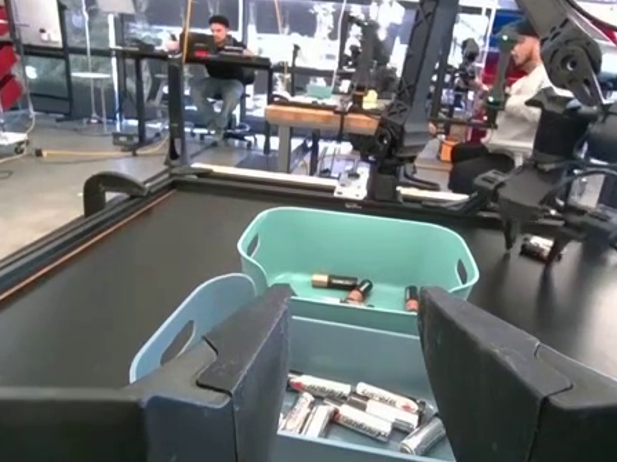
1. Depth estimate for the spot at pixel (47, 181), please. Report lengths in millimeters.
3190 mm
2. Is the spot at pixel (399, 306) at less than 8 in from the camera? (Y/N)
N
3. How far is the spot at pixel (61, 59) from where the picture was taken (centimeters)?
395.5 cm
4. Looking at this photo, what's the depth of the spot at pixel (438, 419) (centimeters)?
31.3 cm
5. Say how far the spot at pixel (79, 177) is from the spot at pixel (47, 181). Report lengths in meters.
0.220 m
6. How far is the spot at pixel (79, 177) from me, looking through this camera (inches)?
131.7 in
